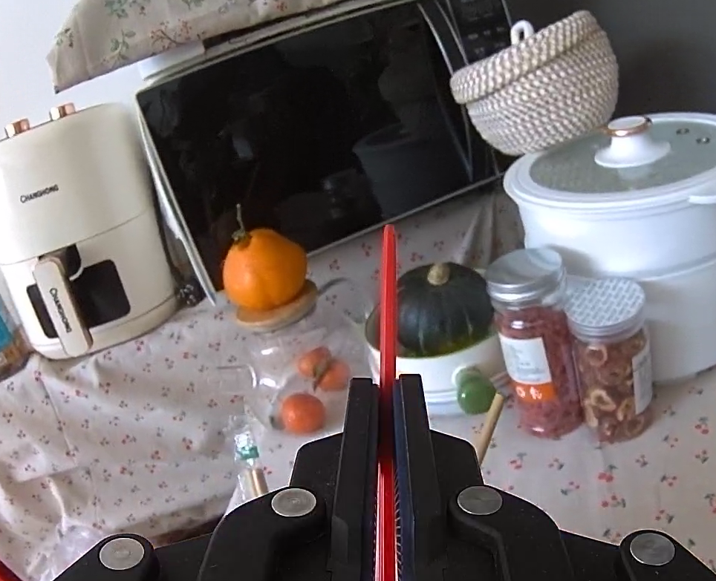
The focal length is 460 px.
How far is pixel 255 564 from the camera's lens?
0.07 meters

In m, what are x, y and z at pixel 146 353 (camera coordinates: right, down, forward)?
(-0.263, 0.082, 0.649)

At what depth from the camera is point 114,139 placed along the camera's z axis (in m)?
0.61

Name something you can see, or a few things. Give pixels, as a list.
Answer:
- red spoon [388,293]

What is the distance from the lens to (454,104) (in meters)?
0.62

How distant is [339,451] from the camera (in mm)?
93

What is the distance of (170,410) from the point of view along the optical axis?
660mm

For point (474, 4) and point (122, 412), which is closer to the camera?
point (474, 4)

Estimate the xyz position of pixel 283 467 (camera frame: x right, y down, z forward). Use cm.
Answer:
(-7.0, 16.5, 49.1)

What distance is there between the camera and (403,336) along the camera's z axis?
49.2 centimetres

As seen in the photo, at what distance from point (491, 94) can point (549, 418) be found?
293mm

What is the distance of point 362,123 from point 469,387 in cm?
33.5

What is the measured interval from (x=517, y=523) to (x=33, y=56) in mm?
926

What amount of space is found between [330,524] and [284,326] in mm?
430

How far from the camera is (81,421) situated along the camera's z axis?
2.055 ft

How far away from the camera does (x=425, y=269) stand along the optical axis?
1.694 ft

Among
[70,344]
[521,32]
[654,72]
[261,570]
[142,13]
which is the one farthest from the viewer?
[654,72]

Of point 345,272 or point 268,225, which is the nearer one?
point 268,225
